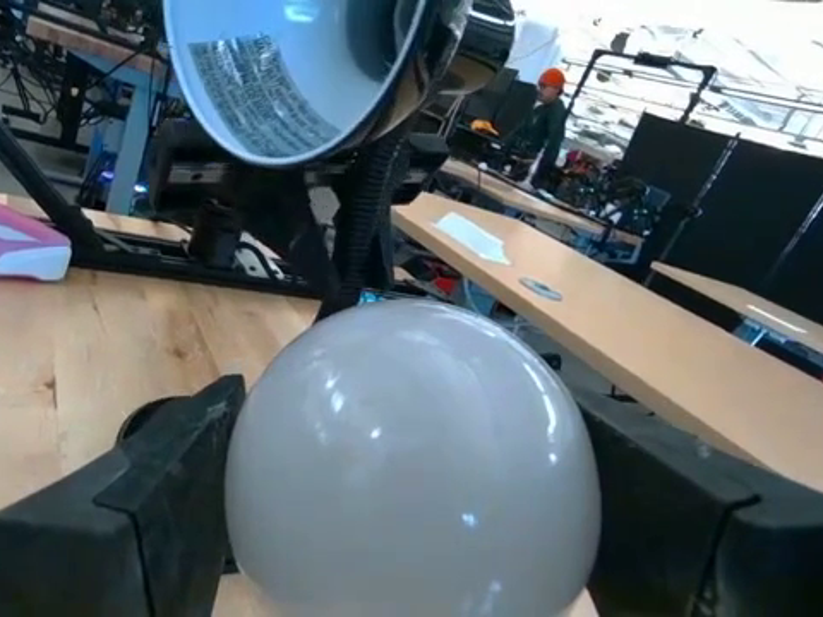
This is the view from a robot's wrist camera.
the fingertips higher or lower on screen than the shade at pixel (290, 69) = lower
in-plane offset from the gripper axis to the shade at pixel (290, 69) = 3 centimetres to the left / 7 centimetres up
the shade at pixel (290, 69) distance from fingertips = 19 centimetres
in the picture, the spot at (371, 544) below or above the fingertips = below
